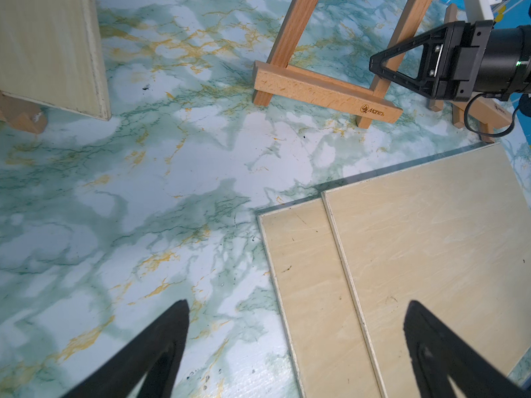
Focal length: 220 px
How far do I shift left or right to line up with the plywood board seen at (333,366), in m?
right 0.043
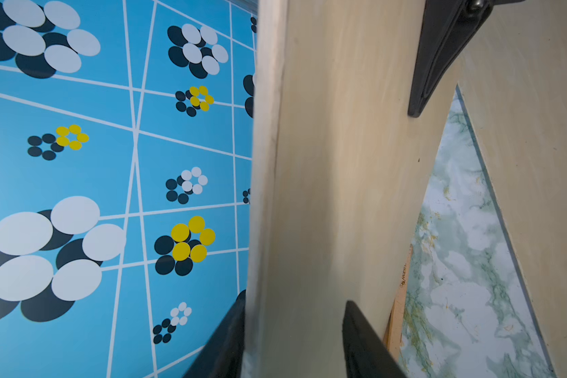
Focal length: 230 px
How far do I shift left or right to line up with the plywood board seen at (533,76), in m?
right 0.301
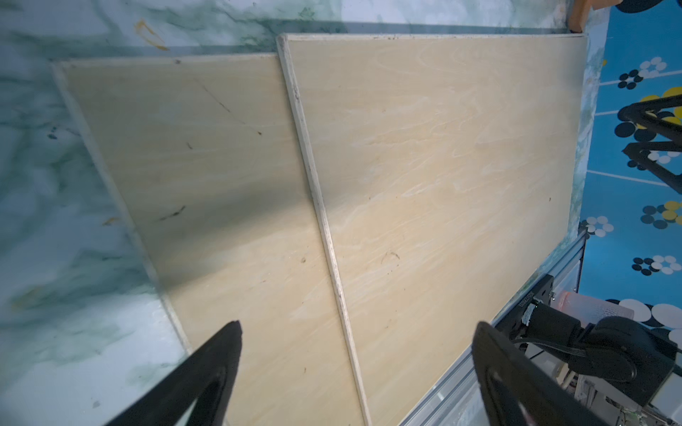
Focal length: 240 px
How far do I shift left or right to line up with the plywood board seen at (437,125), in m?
right 0.068
